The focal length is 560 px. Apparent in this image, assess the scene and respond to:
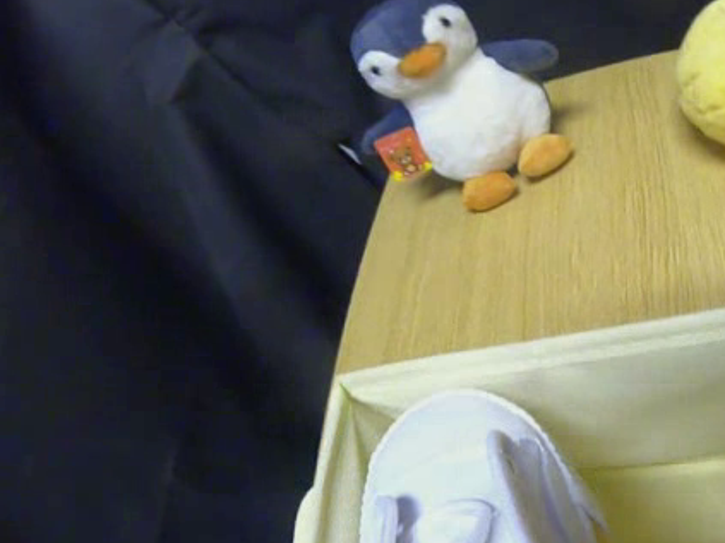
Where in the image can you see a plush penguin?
[458,95]

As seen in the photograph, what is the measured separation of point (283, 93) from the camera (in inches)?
30.50

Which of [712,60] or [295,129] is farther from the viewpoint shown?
[295,129]

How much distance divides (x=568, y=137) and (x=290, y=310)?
1.625 feet

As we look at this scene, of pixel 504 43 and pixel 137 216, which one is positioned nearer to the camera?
pixel 504 43

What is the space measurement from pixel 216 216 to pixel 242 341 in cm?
20.1

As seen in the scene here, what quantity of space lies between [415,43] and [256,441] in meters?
0.62

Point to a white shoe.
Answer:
(475, 531)

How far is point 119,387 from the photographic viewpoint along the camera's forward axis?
25.98 inches

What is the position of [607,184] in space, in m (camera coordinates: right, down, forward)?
(0.185, -0.084, 0.407)

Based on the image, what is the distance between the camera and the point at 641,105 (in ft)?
1.41

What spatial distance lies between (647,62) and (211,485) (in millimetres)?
756

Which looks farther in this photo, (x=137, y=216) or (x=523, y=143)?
(x=137, y=216)

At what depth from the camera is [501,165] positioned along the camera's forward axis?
0.45 meters

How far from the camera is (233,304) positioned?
31.15 inches

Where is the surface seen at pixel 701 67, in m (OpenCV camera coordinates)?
(0.209, -0.172, 0.312)

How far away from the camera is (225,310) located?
2.600 ft

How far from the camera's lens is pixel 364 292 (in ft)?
1.70

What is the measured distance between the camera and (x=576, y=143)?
1.484 feet
